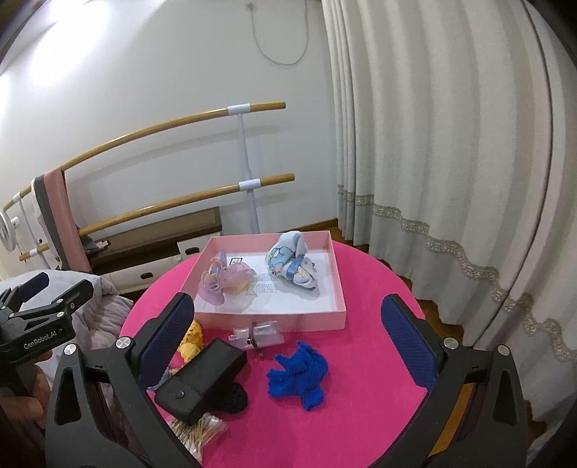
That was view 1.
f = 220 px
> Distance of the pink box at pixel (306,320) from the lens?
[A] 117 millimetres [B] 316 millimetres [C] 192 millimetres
[B] 316 millimetres
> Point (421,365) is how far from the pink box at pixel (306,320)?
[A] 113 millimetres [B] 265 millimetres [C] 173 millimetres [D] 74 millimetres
[B] 265 millimetres
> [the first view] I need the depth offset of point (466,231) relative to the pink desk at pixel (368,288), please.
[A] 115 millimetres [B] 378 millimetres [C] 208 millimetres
[B] 378 millimetres
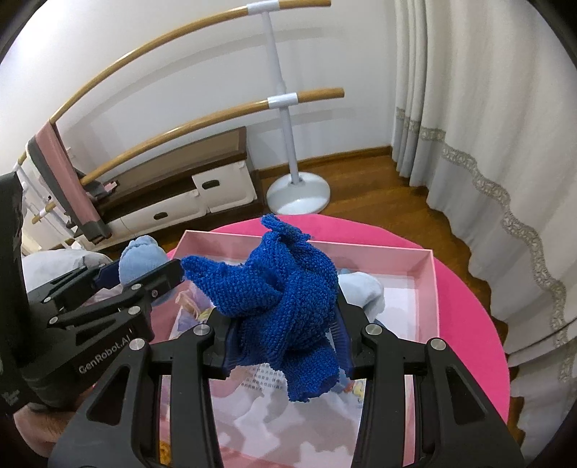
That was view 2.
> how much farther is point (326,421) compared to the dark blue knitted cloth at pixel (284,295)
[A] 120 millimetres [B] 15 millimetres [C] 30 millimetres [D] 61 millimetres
[D] 61 millimetres
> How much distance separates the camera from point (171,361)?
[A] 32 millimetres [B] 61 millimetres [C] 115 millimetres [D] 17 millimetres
[B] 61 millimetres
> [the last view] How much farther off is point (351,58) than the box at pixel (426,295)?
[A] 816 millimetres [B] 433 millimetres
[A] 816 millimetres
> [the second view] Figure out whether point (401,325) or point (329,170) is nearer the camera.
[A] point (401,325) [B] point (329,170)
[A] point (401,325)
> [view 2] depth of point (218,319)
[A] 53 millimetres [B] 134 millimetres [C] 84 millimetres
[C] 84 millimetres
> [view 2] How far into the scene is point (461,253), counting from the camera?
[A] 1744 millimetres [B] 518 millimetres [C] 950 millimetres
[C] 950 millimetres
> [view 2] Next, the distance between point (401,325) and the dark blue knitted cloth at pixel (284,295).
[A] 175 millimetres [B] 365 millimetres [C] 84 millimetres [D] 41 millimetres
[A] 175 millimetres
